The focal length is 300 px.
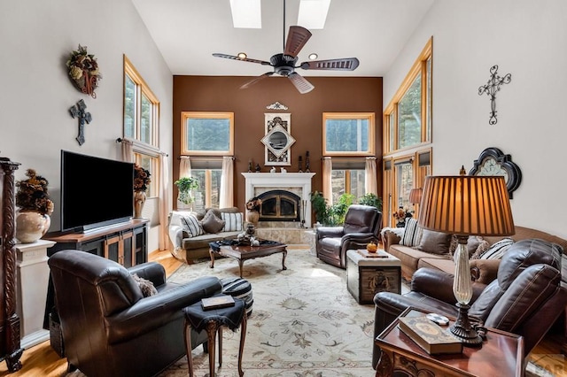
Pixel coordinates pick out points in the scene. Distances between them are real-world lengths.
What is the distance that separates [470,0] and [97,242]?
554 centimetres

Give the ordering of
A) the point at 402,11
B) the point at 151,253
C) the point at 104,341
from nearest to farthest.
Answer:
1. the point at 104,341
2. the point at 402,11
3. the point at 151,253

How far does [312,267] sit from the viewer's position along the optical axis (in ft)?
16.6

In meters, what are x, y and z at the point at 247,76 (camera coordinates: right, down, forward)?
(-0.92, -2.88, 7.64)

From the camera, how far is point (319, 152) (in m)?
7.76

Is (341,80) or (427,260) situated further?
(341,80)

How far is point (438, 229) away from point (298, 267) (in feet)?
12.8

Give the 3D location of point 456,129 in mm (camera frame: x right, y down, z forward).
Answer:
(2553, -868, 4383)

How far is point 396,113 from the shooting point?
6.99m

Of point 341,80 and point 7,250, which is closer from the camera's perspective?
point 7,250

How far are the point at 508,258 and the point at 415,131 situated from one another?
4598mm

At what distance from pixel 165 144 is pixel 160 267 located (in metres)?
4.73

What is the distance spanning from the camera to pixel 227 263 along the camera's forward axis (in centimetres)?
532

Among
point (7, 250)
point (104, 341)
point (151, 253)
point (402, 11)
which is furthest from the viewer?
point (151, 253)

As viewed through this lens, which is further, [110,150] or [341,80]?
[341,80]

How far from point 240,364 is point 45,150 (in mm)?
2799

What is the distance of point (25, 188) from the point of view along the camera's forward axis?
2.61 meters

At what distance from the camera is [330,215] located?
727cm

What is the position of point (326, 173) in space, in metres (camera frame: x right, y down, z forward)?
(1.10, -0.40, 7.64)

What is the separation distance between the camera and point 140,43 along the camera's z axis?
5.32 meters

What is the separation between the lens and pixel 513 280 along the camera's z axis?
1.70 metres

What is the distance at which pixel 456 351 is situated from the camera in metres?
1.34

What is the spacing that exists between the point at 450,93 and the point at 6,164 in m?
5.28
